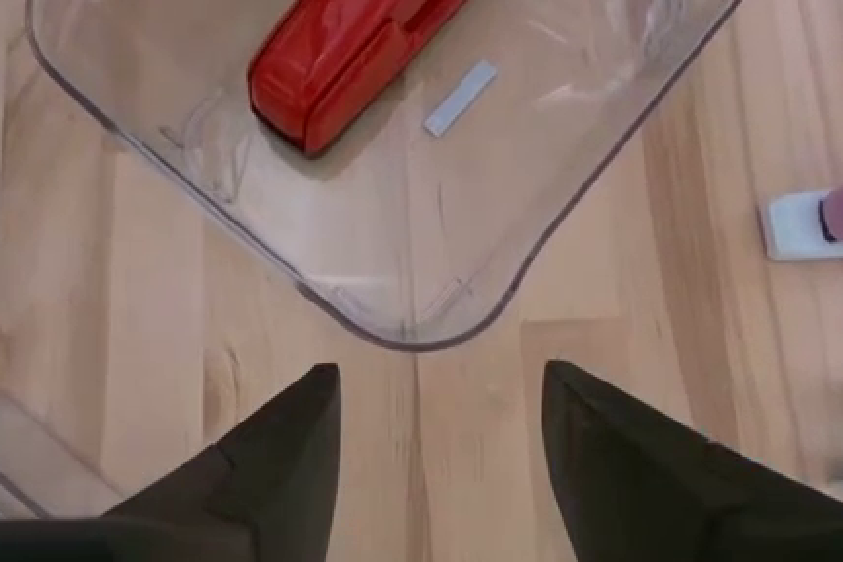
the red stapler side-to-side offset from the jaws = left by 1.4 centimetres
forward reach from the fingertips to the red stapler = 16.9 centimetres
